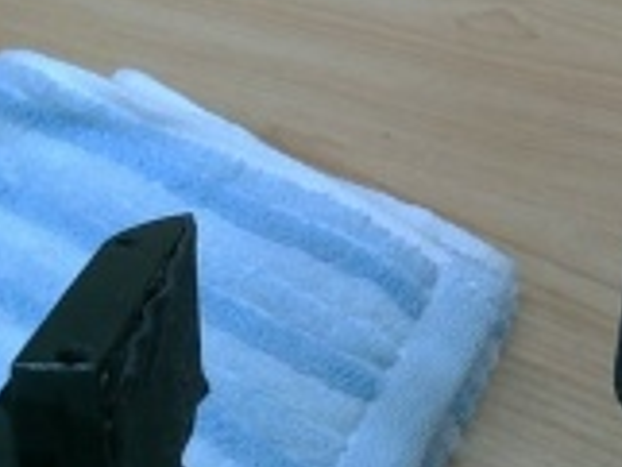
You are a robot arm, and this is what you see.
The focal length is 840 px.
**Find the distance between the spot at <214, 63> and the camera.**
The spot at <214, 63> sits about 21.8 cm away.

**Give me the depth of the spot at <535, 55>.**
Close to 20.9 cm.

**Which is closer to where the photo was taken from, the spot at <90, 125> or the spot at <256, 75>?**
That would be the spot at <90, 125>.

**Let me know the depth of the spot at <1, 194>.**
The camera is 17.2 cm from the spot at <1, 194>.

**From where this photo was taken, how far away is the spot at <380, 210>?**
Estimated at 15.4 cm.

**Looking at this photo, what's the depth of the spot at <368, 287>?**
About 14.5 cm.

